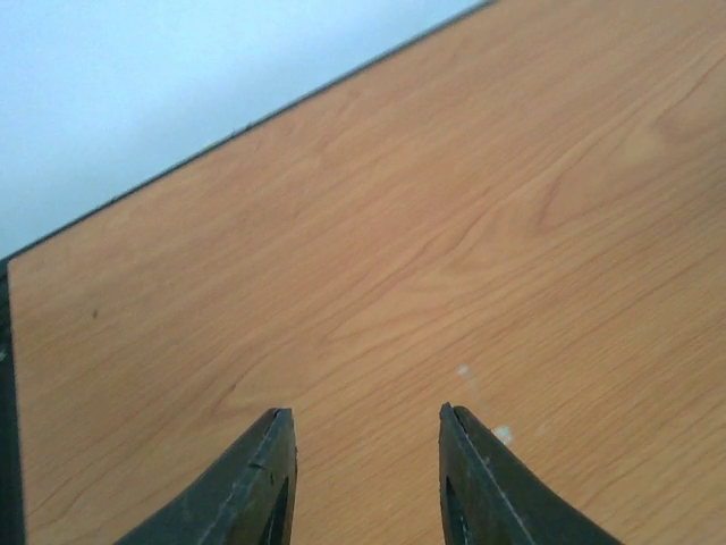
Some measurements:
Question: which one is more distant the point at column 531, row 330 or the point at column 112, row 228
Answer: the point at column 112, row 228

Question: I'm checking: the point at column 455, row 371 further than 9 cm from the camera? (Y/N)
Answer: Y

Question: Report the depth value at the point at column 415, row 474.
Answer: ~19.9 cm

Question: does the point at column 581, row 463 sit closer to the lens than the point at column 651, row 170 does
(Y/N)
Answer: Y

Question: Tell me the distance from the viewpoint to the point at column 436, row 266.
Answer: ~25.4 cm

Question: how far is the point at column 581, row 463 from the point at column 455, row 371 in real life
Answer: ~6.6 cm

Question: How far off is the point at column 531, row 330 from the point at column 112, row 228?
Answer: ~29.5 cm

